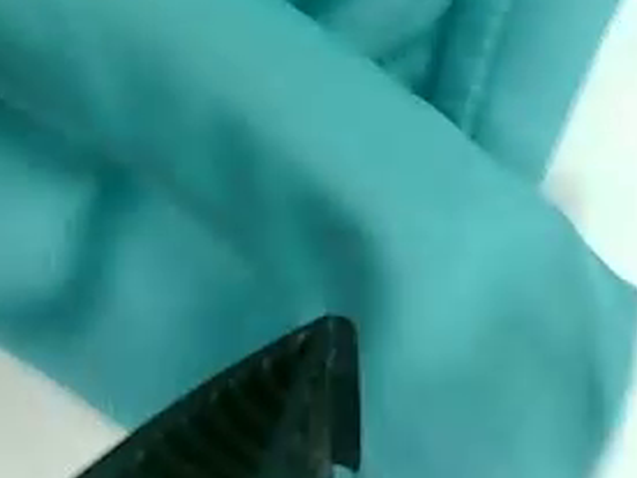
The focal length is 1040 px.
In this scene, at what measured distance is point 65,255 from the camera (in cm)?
16.1

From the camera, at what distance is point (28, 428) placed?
0.594 ft

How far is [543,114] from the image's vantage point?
166 mm

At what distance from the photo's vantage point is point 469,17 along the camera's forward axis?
0.527 feet

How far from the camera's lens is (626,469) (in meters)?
0.186

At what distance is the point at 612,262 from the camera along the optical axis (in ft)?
0.577

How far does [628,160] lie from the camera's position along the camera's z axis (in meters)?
0.172

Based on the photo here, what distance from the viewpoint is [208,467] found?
0.105 meters
